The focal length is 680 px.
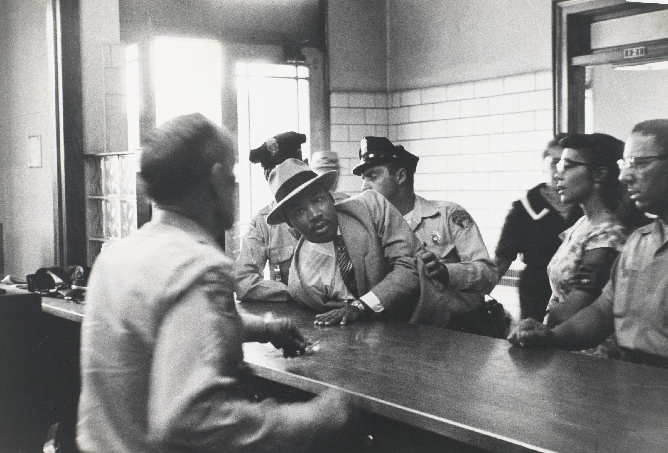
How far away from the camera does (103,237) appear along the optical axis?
5066mm

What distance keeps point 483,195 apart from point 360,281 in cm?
298

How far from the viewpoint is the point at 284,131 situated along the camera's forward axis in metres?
6.27

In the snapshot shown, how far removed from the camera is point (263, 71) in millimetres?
6105

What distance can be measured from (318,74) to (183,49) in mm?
1337

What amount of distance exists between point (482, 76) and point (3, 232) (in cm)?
401

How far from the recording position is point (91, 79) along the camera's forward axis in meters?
5.07

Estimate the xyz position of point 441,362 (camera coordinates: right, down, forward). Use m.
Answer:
(0.34, 0.43, 2.19)

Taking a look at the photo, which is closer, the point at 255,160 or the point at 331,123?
the point at 255,160

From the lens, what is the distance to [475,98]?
588 cm

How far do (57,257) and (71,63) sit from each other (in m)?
1.43

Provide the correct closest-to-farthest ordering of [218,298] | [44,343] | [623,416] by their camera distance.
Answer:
[218,298]
[623,416]
[44,343]

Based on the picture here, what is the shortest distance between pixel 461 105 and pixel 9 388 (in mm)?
4145

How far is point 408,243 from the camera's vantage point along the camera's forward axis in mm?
3139

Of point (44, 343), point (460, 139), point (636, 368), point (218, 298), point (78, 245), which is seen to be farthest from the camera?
point (460, 139)

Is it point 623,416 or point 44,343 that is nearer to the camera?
point 623,416

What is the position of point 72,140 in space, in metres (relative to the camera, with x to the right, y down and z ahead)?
(-1.93, -0.64, 5.04)

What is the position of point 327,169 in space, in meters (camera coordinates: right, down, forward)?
(-0.05, -0.43, 5.13)

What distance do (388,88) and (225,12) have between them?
1758 millimetres

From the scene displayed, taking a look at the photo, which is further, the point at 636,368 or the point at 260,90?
the point at 260,90

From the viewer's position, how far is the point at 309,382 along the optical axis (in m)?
2.05

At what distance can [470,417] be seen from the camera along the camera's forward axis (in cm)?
165

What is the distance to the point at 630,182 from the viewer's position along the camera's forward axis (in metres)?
2.33
